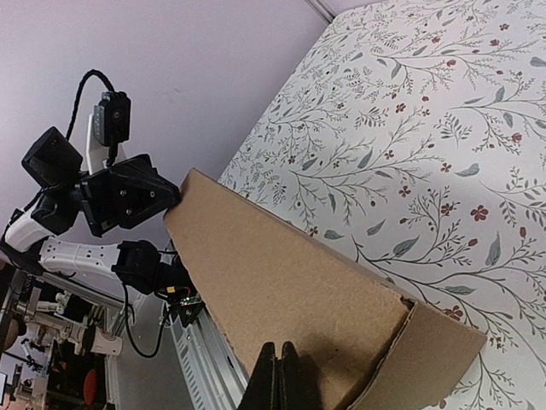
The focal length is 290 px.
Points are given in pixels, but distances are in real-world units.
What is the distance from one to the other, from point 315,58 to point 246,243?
2.028ft

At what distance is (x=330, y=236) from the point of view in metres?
0.358

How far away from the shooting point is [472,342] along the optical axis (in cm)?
14.6

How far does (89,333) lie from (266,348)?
2.815ft

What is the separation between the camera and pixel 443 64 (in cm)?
33.3

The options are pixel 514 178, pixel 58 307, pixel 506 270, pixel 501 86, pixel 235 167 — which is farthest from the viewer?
pixel 58 307

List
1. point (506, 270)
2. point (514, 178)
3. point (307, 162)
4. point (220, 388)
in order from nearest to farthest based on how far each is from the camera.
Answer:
point (506, 270)
point (514, 178)
point (220, 388)
point (307, 162)

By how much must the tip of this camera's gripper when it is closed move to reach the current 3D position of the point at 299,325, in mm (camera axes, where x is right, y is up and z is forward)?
(8, 6, 10)

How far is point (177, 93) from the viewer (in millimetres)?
636

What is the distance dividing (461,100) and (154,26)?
639 mm

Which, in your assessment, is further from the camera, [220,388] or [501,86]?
[220,388]

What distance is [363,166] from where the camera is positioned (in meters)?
0.370

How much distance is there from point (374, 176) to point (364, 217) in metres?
0.056

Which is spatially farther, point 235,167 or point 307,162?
point 235,167

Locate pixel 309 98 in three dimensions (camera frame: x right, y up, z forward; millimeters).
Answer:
(71, 212, 563)

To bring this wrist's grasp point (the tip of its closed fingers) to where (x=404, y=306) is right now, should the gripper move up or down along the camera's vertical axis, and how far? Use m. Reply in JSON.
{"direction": "up", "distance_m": 0.021}

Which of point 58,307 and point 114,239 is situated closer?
point 114,239

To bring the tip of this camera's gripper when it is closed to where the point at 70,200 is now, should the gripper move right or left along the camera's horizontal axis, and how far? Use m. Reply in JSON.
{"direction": "left", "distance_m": 0.274}

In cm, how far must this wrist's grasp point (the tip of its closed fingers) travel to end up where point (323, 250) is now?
4.4

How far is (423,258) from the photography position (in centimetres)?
25.4

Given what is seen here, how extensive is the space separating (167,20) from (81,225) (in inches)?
21.10

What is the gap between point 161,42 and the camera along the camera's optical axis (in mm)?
575

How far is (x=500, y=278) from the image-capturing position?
0.187m

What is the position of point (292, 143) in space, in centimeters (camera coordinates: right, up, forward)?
(3.3, 11.1, 53.0)

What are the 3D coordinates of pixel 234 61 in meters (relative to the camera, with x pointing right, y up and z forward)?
(-0.100, 0.354, 0.668)

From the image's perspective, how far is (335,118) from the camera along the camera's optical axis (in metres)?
0.466

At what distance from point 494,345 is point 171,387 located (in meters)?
0.512
